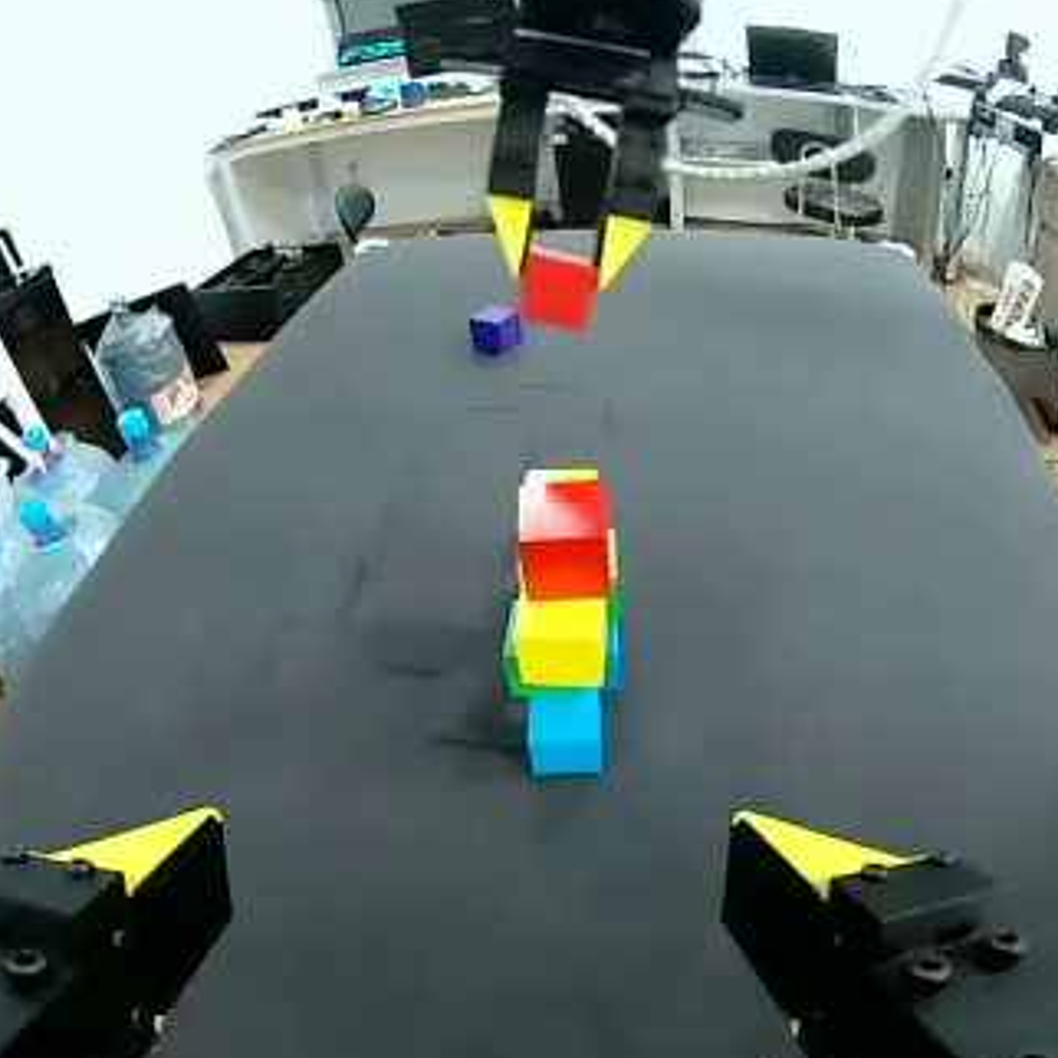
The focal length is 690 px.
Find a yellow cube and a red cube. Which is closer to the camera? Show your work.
Yellow cube: pixel (560, 635), depth ≈ 24.0 cm
Red cube: pixel (560, 284), depth ≈ 27.8 cm
Comparison: 24.0 < 27.8
Closer: yellow cube
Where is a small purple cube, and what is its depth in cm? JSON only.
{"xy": [494, 326], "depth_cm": 54.1}
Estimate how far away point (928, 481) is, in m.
0.382
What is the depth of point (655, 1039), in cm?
20.6
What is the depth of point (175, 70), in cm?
213.4
